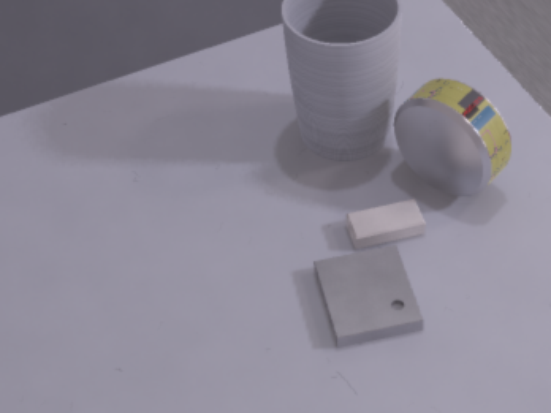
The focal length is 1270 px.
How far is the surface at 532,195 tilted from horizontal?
0 deg
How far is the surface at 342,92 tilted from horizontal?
87 deg
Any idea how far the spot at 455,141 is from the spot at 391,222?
7.3 centimetres
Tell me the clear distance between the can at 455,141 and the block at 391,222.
2.4 centimetres
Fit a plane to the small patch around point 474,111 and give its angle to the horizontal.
26 deg
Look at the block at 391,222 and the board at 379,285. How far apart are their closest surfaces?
1.1 centimetres
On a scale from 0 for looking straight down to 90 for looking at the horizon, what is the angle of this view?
44 deg
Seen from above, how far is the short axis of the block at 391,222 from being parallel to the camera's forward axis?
14 deg
